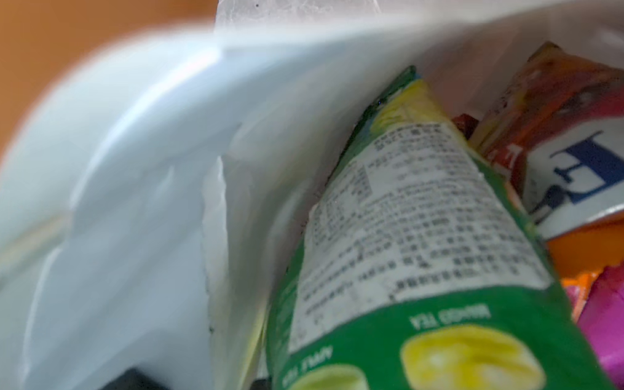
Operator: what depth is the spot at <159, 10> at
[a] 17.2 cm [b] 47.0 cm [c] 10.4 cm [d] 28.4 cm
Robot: [b]
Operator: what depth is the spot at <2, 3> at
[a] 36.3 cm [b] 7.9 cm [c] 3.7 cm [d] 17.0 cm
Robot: [a]
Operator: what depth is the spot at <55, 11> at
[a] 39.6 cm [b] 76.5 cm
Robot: [a]
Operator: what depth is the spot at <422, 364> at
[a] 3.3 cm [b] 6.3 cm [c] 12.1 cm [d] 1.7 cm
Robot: [b]
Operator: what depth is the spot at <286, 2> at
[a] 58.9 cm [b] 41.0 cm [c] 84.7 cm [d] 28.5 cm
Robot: [b]
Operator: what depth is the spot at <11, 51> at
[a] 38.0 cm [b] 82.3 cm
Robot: [a]
